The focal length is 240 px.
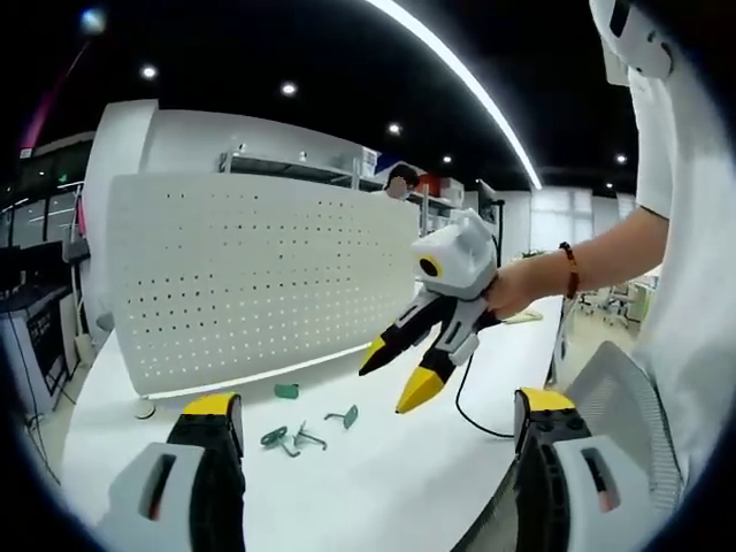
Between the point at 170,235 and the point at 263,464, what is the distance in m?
0.34

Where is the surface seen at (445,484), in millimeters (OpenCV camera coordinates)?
(83, 236, 200)

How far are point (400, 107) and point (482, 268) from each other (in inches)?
135.81

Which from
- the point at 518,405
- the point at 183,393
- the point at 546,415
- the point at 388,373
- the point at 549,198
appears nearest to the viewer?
the point at 546,415

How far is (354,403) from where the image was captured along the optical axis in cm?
36.9

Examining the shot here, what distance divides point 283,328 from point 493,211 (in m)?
2.29

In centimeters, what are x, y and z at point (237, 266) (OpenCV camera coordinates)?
(-22.6, -2.5, 35.6)

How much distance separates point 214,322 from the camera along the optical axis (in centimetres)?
34.1

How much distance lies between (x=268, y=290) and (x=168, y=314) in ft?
0.62

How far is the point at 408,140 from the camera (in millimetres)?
3691

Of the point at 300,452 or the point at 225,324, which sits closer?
the point at 300,452

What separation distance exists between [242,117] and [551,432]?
131.42 inches

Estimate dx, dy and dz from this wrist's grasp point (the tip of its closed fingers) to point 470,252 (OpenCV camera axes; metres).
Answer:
(0.094, -0.078, 0.092)

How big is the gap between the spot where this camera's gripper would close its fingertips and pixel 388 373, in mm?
377

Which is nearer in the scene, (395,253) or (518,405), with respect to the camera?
(518,405)

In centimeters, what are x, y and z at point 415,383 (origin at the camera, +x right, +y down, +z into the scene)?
(3.7, 9.2, 20.4)

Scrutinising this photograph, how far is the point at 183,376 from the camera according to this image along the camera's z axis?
298mm

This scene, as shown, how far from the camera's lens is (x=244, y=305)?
373 millimetres

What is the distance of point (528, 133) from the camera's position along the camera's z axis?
9.121 feet

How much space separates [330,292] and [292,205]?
0.634 ft

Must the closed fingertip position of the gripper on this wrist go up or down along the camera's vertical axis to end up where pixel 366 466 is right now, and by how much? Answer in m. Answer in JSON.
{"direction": "down", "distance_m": 0.176}

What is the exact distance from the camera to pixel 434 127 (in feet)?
10.43

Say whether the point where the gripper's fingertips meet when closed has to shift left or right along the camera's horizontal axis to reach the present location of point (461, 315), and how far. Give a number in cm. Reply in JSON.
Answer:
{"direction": "right", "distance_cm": 8.8}

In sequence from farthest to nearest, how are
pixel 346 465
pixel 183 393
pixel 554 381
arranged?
pixel 554 381 → pixel 183 393 → pixel 346 465

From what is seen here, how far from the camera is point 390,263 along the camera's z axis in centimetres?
60.9

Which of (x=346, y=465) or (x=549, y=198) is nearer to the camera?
(x=346, y=465)

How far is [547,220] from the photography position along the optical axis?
15.067 ft
